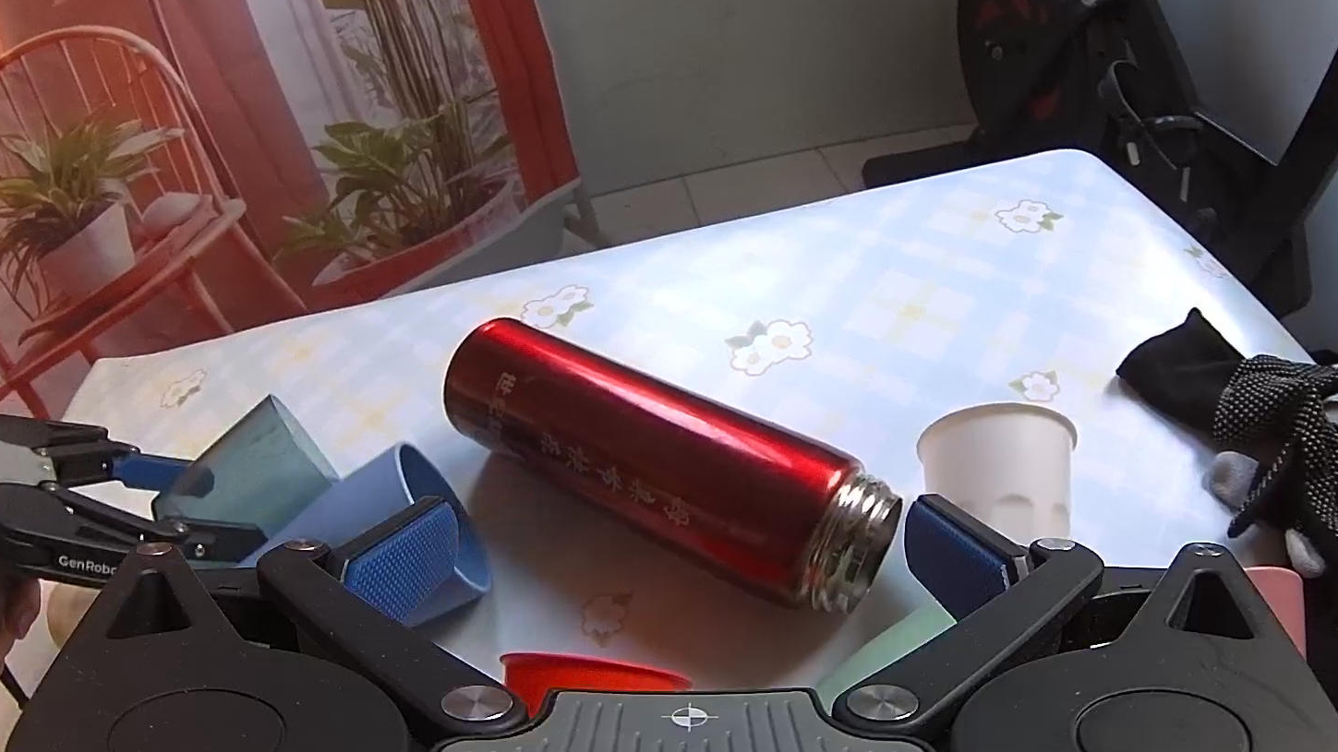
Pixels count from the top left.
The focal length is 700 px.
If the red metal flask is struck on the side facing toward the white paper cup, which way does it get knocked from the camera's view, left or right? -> left
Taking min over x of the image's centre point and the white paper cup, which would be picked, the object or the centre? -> the centre
